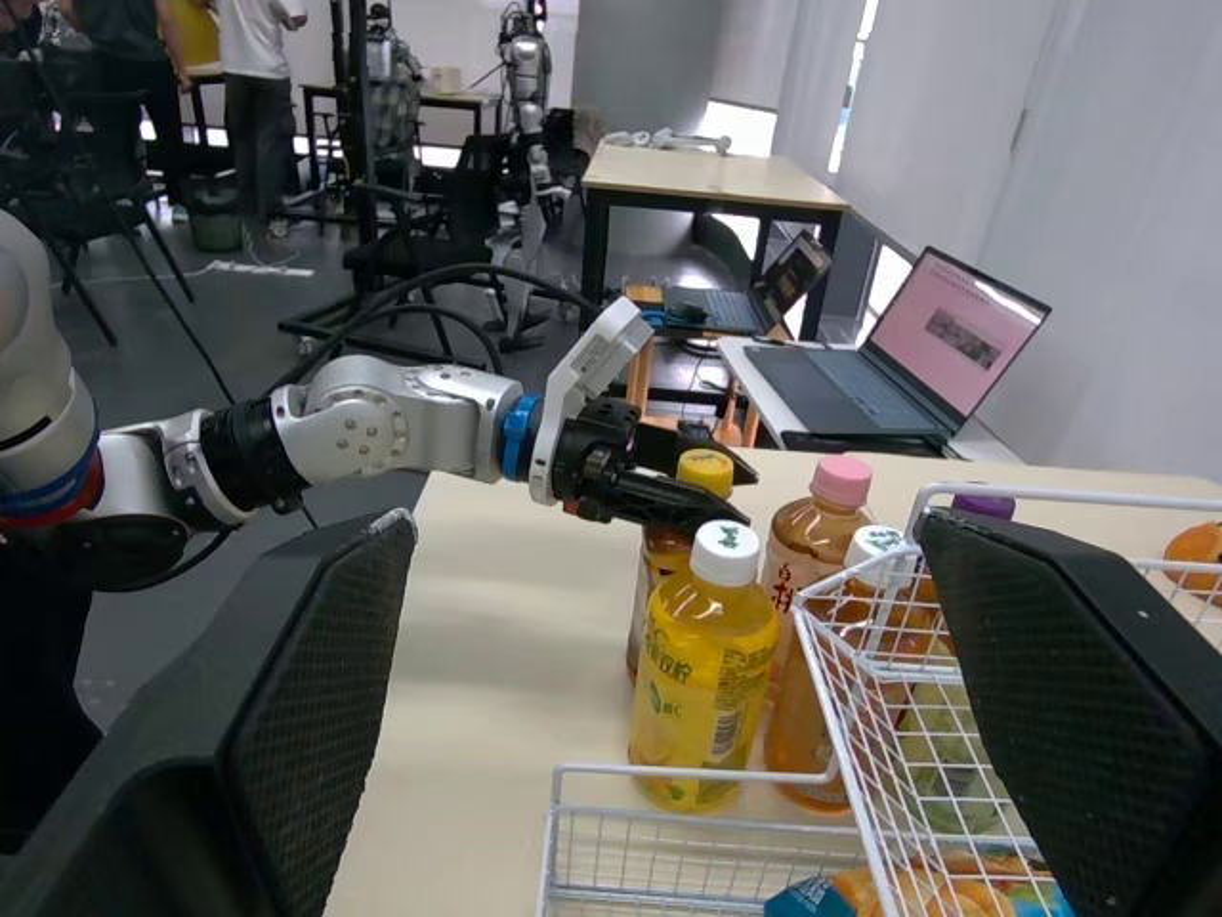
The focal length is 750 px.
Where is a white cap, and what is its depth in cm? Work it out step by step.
Pixel: (728, 545)
Edges: (692, 554), (758, 554)
Size in pixels = 758 − 692 = 66 px
Real size ≈ 2.9 cm
Depth = focal length × real size / size in pixels = 750 × 2.9 / 66 = 33.0 cm
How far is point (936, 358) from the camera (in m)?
1.134
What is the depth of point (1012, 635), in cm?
8.3
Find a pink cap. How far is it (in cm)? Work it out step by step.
Pixel: (842, 478)
Edges: (816, 470), (867, 490)
Size in pixels = √((867 − 816)² + (490 − 470)²) = 55 px
Real size ≈ 2.8 cm
Depth = focal length × real size / size in pixels = 750 × 2.8 / 55 = 38.2 cm
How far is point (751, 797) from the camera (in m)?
0.391
